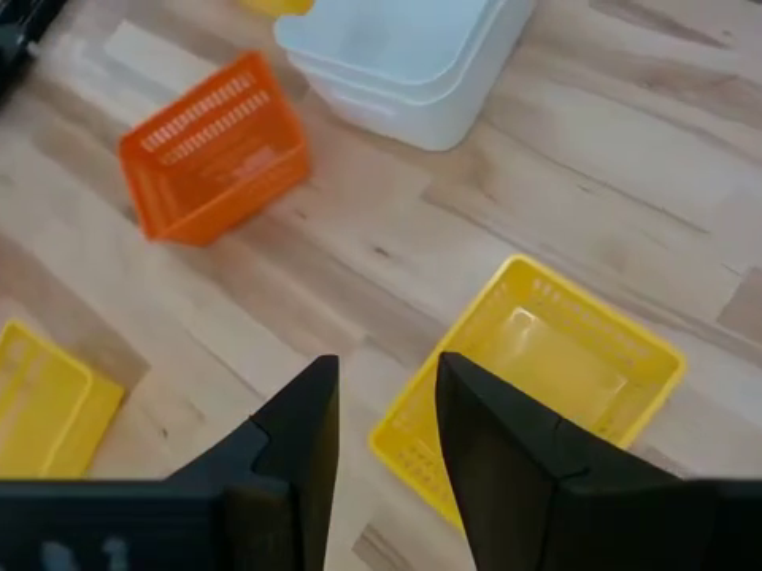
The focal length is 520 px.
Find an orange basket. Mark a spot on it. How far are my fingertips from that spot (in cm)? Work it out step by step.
Where the fingertips would meet: pixel (390, 379), depth ≈ 10.9 cm
Orange basket: pixel (213, 157), depth ≈ 47.9 cm
Forward = object depth - fingertip depth = 47.9 - 10.9 = 37.0 cm
Right of the fingertips ≈ -12.7 cm
Down from the fingertips ≈ -14.2 cm
Straight-line distance = √(forward² + right² + down²) = √(37.0² + (-12.7)² + (-14.2)²) = 41.6 cm
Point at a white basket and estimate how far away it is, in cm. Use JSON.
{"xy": [427, 124], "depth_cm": 36.8}
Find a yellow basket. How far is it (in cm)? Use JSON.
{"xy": [37, 413], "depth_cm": 47.9}
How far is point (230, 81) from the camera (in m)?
0.428
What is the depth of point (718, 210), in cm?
34.1
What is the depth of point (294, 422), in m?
0.074
